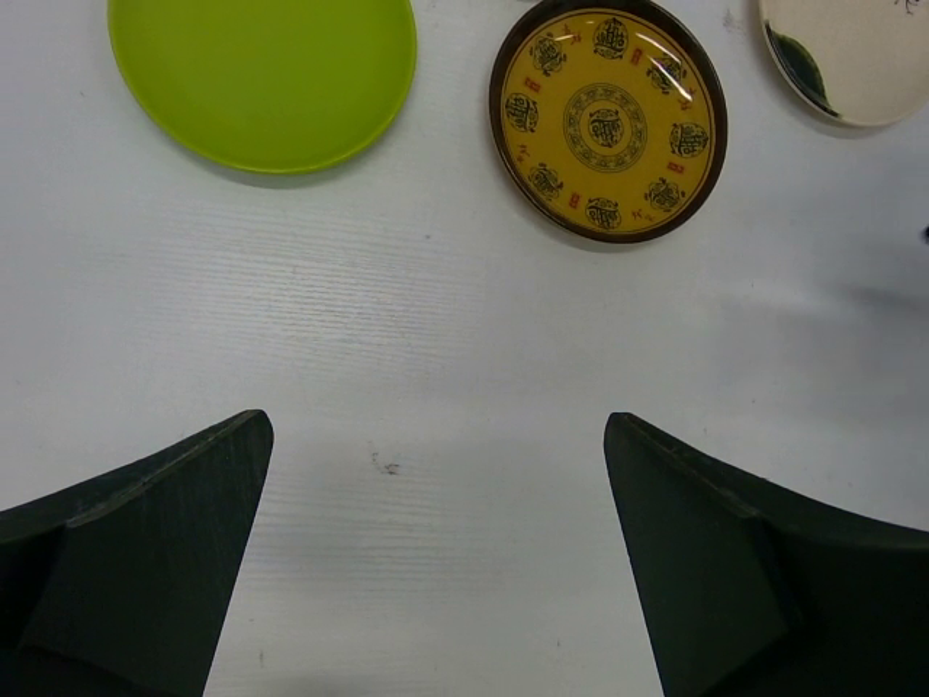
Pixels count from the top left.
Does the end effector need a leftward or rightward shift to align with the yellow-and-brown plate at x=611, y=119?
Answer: right
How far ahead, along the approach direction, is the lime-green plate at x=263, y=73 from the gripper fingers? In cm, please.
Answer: roughly 22.4 cm
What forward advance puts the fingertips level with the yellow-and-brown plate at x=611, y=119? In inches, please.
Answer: roughly 9.7 in
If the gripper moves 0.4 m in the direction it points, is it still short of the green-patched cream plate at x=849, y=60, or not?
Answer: no
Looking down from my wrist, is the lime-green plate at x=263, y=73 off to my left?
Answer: yes
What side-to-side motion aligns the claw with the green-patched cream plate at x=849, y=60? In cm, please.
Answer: 26.8 cm to the right
